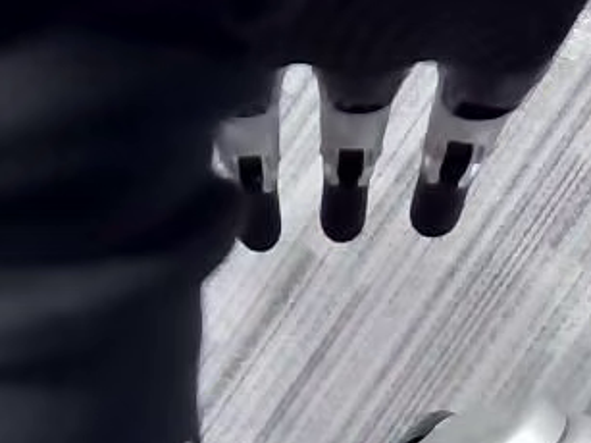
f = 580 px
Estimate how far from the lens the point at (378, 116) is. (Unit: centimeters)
I'd say 15.6 centimeters.
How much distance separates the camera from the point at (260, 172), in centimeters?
Its depth is about 17.0 centimeters.
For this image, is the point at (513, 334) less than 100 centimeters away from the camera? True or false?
true
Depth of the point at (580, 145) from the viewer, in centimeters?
Roughly 57.6 centimeters.
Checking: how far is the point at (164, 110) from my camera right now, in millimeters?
Somewhere near 51 millimeters.
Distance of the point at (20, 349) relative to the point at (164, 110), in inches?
Just about 1.0 inches.
